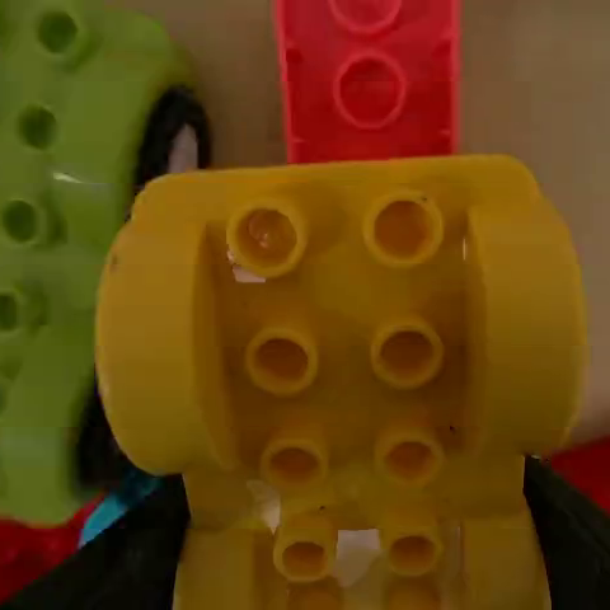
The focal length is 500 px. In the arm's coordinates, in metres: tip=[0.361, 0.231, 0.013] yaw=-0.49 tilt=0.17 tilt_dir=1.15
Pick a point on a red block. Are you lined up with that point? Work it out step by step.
Red block: at (369, 66)
Spot straight below the gripper: (361, 489)
Offset right in the image ≈ 0.001 m
Offset up in the image ≈ 0.077 m
Image right, in the arm's axes = (cos(yaw), sin(yaw)) = (cos(-0.49), sin(-0.49)) = (0.882, -0.471)
Image up, in the arm's axes = (-sin(yaw), cos(yaw)) = (0.471, 0.882)
Move = offset right · image right + offset up · image up = 0.001 · (0.882, -0.471) + 0.077 · (0.471, 0.882) = (0.037, 0.067) m
Goal = tip + move = (0.361, 0.231) + (0.037, 0.067) = (0.398, 0.298) m
Length of the move = √(0.037² + 0.067²) = 0.077 m
Lined up (within 0.02 m)? 0.077 ≥ 0.02, so no
